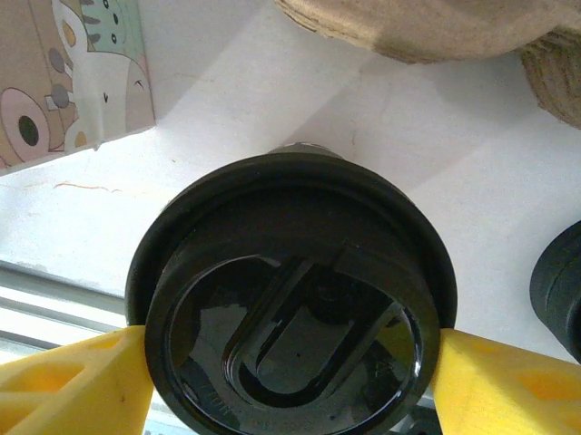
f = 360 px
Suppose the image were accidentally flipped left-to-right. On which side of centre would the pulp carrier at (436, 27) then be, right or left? left
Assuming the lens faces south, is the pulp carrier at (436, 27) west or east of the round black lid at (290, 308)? west
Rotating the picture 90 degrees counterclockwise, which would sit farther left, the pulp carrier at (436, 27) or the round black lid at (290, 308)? the pulp carrier
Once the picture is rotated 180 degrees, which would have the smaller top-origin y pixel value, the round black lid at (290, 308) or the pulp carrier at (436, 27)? the round black lid
